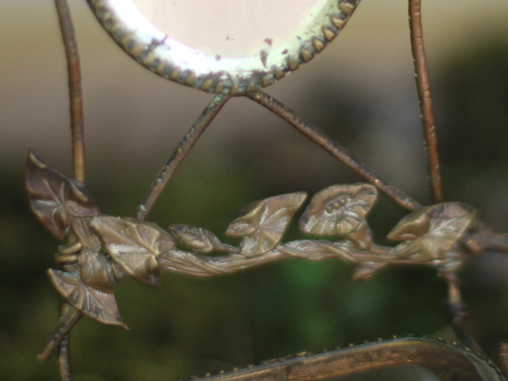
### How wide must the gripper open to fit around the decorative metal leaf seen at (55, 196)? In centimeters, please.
1.3 cm.

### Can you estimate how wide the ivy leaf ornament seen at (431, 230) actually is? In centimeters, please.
1.4 cm.

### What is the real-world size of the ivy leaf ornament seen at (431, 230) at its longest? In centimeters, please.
2.4 cm.

